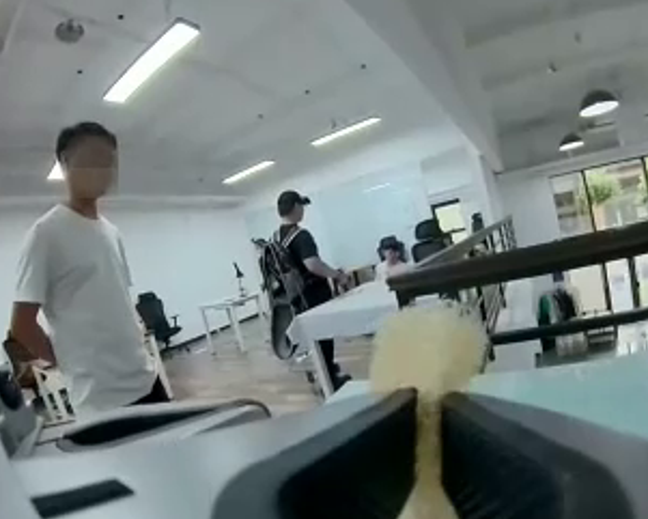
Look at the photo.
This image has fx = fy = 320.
1. Which has the larger distance to the camera, the surface at [388, 95] or the sponge?
The surface at [388, 95] lies farther out.
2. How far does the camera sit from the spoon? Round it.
I can't spot any spoon.
